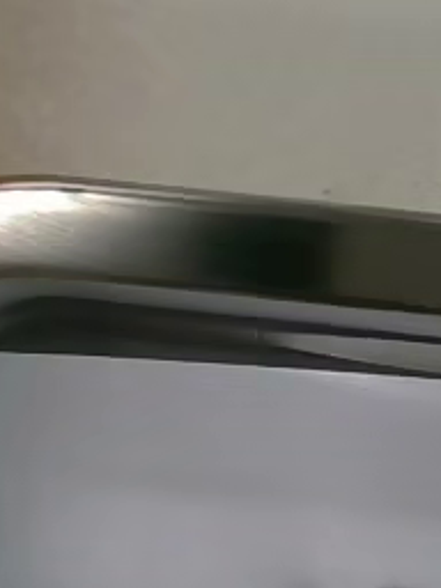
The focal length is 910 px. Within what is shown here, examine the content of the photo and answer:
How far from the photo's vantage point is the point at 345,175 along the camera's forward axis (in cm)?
13.9

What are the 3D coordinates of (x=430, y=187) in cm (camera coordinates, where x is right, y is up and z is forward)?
(3.2, 1.6, 13.9)

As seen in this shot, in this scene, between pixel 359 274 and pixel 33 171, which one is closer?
pixel 359 274

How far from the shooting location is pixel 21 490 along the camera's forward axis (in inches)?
5.56

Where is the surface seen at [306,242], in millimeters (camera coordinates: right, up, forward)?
(11, 6, 110)

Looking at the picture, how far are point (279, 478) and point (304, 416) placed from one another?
1.1cm

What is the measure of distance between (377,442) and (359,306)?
0.037m

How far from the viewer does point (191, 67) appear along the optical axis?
13.8 cm

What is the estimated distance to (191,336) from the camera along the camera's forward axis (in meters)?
0.135

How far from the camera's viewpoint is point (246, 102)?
0.454 ft

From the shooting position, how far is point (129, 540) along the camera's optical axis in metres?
0.142

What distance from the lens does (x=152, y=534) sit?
0.142 meters

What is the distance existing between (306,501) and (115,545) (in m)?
0.031

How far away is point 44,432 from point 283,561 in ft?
0.141

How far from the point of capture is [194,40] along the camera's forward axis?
0.138m

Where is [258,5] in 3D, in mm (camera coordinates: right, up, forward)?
(6, 42, 137)

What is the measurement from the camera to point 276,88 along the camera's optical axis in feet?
0.453
